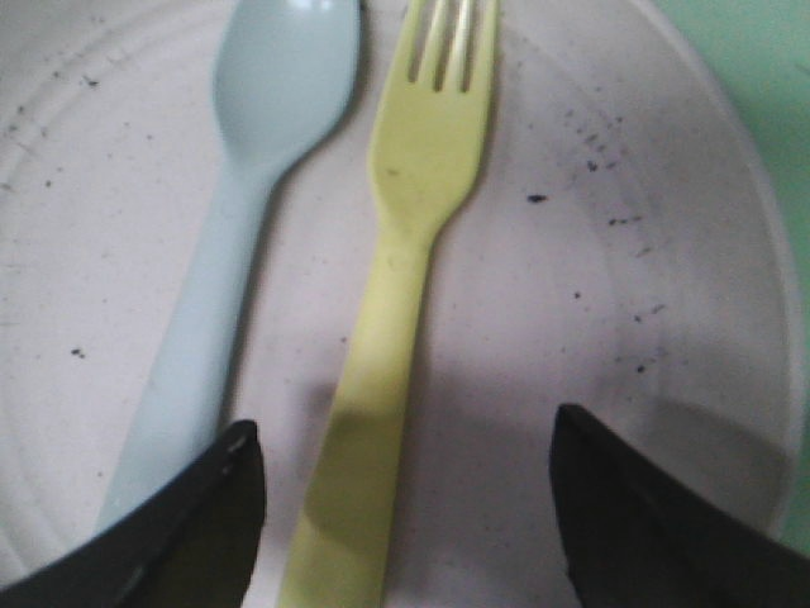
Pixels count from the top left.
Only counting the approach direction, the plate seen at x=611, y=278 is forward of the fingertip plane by 0.03 metres.
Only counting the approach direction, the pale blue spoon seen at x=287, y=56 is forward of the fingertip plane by 0.05 metres.
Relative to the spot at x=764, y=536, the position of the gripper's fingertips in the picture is higher.
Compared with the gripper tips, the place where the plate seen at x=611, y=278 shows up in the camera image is higher.
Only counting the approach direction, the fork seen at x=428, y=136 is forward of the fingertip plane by 0.04 metres.
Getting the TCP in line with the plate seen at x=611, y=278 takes 0.04 metres to the right and 0.02 metres up.
